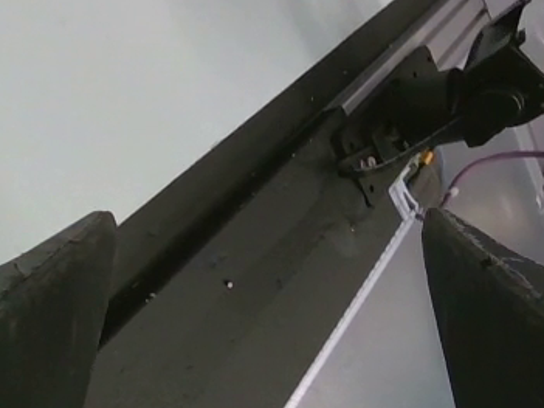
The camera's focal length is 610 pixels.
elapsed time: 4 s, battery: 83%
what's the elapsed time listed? 4 s
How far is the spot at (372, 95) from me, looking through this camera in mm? about 509 mm
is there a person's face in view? no, there isn't
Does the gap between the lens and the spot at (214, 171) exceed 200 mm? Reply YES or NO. YES
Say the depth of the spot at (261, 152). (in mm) about 420 mm
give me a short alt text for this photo gripper view of dark ledge and black device
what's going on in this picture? two dark gripper fingers frame a tilted view of a long dark surface beside a pale panel, with a black bracket-like device and a purplish cable at the upper right.
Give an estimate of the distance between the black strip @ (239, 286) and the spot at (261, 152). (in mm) about 96 mm
